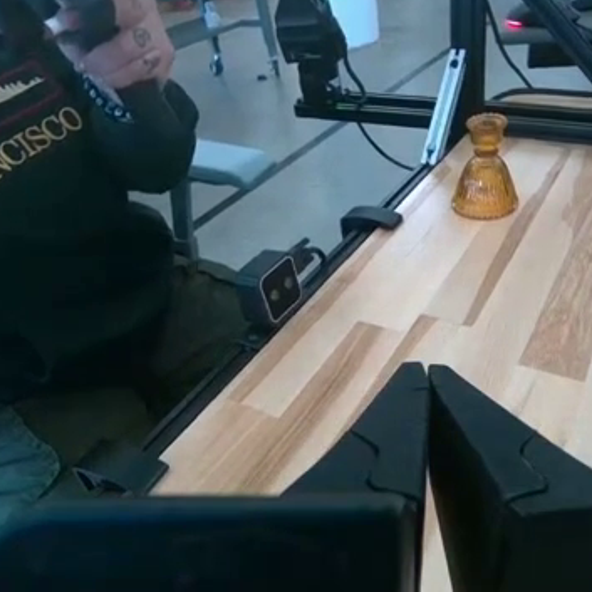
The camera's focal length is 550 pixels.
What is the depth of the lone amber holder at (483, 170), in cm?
53.5
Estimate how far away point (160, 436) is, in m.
0.363
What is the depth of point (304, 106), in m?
0.839
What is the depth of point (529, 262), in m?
0.484
